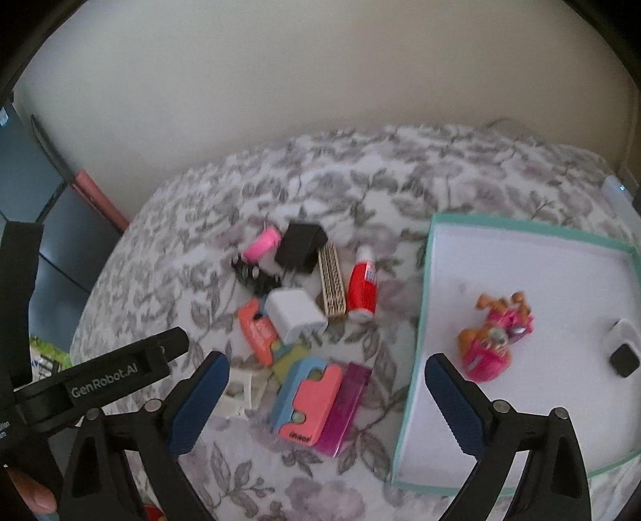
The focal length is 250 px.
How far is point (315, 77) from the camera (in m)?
0.360
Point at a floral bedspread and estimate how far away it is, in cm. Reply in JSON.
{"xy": [320, 168], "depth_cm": 36.0}
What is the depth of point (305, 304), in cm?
21.6
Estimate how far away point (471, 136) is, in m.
0.305
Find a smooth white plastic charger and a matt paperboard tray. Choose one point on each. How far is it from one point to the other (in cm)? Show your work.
Smooth white plastic charger: pixel (294, 315), depth: about 20.0 cm
Matt paperboard tray: pixel (424, 320), depth: about 17.9 cm
Gap in the image plane: about 10.2 cm
Depth gap = 20.0 - 17.9 = 2.1 cm
Distance = sqrt(gap in the image plane^2 + depth gap^2) = sqrt(10.2^2 + 2.1^2) = 10.4 cm
